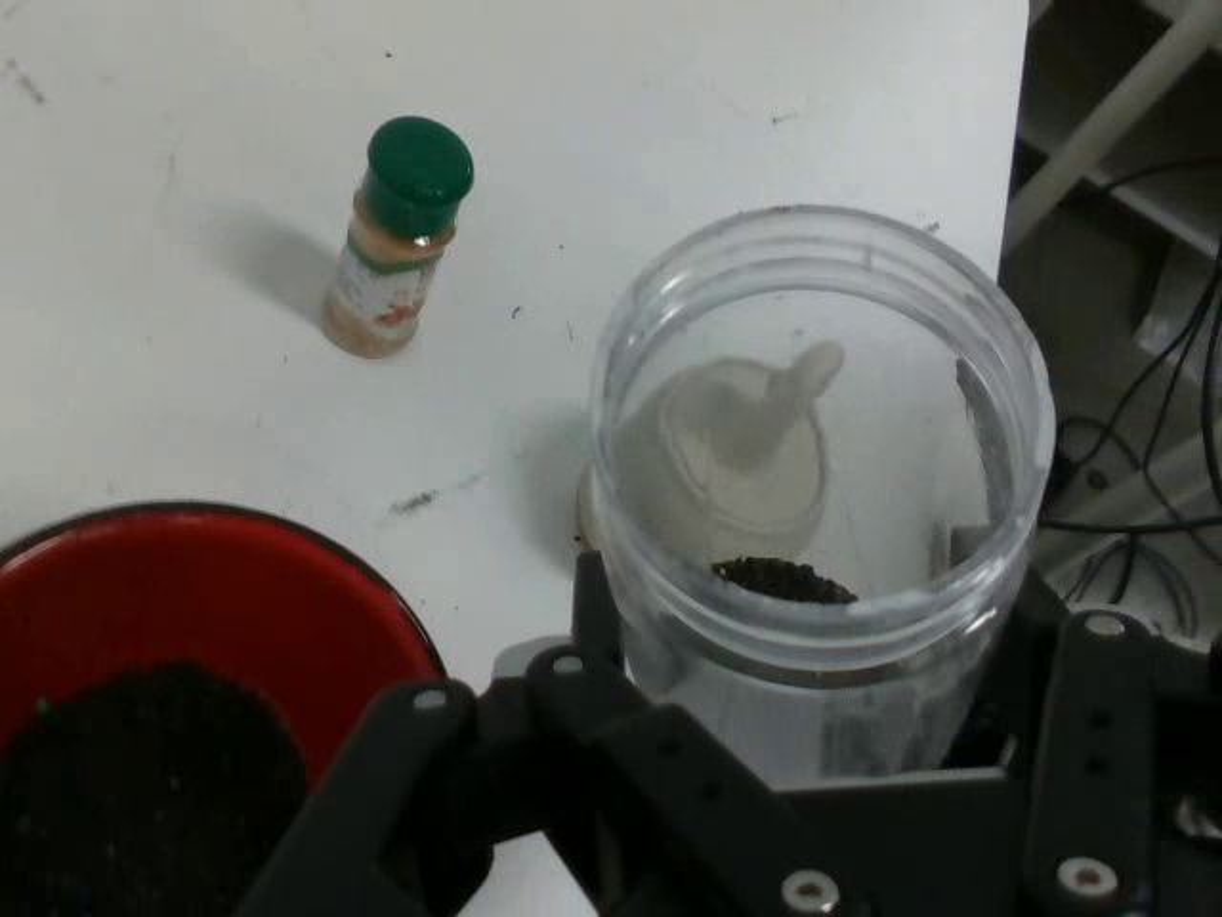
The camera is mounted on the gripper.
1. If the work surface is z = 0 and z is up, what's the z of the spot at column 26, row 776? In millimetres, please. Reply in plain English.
It's 17mm up.
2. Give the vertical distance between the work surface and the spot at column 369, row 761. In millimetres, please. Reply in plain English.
It's 265mm up.
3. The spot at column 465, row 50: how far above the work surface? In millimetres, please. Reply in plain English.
It's 0mm up.
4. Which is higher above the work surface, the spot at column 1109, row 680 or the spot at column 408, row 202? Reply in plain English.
The spot at column 1109, row 680 is higher.
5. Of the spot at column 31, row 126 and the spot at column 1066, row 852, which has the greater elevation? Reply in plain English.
The spot at column 1066, row 852 is higher.
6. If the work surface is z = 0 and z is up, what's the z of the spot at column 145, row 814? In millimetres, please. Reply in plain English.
Its height is 18mm.
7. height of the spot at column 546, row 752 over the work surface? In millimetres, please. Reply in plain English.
Its height is 259mm.
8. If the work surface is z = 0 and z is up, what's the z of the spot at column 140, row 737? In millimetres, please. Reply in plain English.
It's 15mm up.
